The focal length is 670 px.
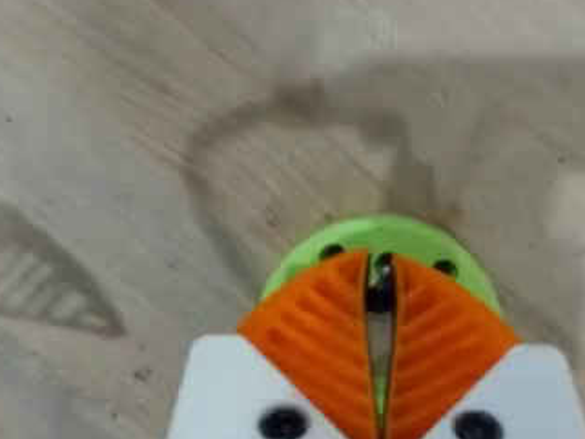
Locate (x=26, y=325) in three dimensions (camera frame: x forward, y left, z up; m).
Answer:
(0.271, 0.103, -0.042)

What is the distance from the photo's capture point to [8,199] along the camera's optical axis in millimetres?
264

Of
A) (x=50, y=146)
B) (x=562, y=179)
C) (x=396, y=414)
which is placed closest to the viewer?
(x=396, y=414)

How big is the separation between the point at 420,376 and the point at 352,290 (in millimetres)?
30

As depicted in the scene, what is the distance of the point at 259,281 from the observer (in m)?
0.256

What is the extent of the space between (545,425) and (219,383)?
0.071m

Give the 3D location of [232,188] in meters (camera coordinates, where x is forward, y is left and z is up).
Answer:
(0.252, 0.022, 0.011)

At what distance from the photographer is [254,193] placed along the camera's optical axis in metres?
0.252

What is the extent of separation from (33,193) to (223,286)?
0.258 feet

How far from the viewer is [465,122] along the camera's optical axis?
0.238 metres

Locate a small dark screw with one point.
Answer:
(381, 279)

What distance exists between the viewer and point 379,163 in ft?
0.801

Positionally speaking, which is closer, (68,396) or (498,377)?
(498,377)

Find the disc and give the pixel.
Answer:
(319, 250)

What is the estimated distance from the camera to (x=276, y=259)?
10.00 inches

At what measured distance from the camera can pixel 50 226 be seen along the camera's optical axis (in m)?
0.263

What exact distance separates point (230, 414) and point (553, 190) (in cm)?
15.6

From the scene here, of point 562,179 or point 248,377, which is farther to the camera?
point 562,179

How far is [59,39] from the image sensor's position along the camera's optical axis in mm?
252
